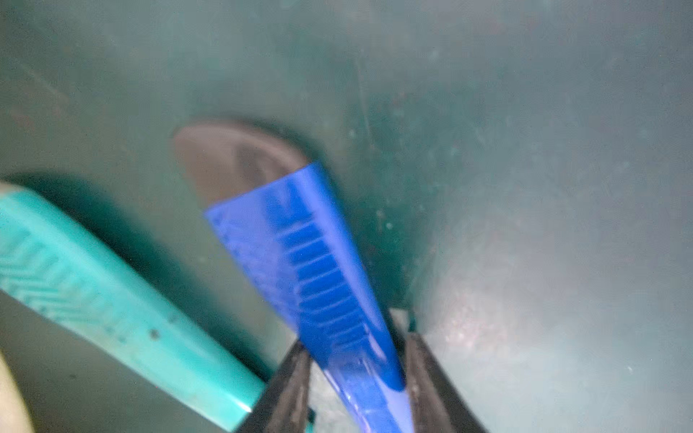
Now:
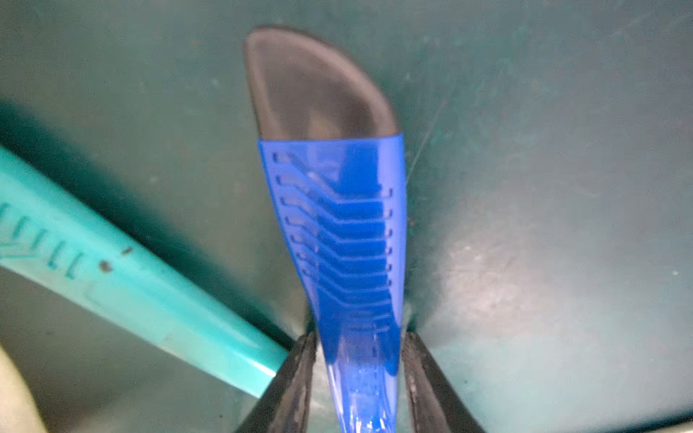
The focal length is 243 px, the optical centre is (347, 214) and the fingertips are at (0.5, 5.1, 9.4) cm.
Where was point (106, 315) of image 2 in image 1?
[147, 376]
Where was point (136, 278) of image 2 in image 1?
[177, 343]
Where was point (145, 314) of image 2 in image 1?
[179, 375]
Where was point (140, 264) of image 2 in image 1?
[181, 331]
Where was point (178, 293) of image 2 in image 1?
[208, 356]
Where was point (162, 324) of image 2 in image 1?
[190, 383]
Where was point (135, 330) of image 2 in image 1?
[166, 388]
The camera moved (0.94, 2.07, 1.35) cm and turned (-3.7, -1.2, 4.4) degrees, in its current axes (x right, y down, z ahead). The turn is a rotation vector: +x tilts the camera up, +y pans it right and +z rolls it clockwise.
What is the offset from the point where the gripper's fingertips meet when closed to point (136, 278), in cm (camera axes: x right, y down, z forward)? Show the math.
Same point in image 1: (177, 343)
Lens distortion: small
Corrected for the turn = (177, 343) rotated by (3.7, 1.2, -4.4) degrees = (199, 334)
Disparity in x = 199 - 136 = 63 px
Pixels from centre = 199 - 347 = -148 px
Depth = (focal length · move right - pixels from centre · move ahead) / disparity = (243 · 0.94 - (-148) · 1.35) / 63 = (228.42 - (-199.8)) / 63 = 428.22 / 63 = 6.8 cm
Right of the camera = (x - centre x) · depth / focal length = (136 - 347) · 6.8 / 243 = -5.9 cm
Down from the camera = (y - centre y) · depth / focal length = (278 - 214) · 6.8 / 243 = 1.8 cm
Offset = (right, down, depth) - fingertips = (-5.9, 1.8, 6.8) - (0.5, 5.1, 9.4) = (-6.4, -3.3, -2.6) cm
Between the fingers? no
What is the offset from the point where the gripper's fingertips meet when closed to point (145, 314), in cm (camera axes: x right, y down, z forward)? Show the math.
Same point in image 1: (179, 375)
Lens distortion: small
Corrected for the turn = (179, 375) rotated by (3.7, 1.2, -4.4) degrees = (204, 363)
Disparity in x = 204 - 145 = 59 px
Pixels from centre = 204 - 347 = -143 px
Depth = (focal length · move right - pixels from centre · move ahead) / disparity = (243 · 0.94 - (-143) · 1.35) / 59 = (228.42 - (-193.05)) / 59 = 421.47 / 59 = 7.1 cm
Right of the camera ≈ -6.0 cm
Down from the camera ≈ 2.7 cm
Offset = (right, down, depth) - fingertips = (-6.0, 2.7, 7.1) - (0.5, 5.1, 9.4) = (-6.5, -2.4, -2.3) cm
Between the fingers? no
